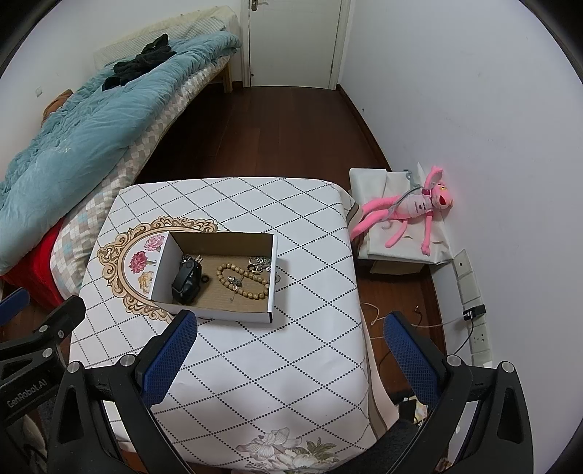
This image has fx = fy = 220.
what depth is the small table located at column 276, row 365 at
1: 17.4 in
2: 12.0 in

2

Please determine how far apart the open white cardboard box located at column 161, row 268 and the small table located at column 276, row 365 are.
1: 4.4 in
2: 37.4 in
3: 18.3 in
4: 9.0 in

4

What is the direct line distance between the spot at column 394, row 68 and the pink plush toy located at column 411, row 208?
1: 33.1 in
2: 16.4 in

1

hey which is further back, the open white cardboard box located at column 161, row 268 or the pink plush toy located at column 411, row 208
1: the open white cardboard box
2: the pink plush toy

2

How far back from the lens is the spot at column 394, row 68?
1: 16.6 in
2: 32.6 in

2

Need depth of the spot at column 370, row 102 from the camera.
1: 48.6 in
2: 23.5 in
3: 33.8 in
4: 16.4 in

1

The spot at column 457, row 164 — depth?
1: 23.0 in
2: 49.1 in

1

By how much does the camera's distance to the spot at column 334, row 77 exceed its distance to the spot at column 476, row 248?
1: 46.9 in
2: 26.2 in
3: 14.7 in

1

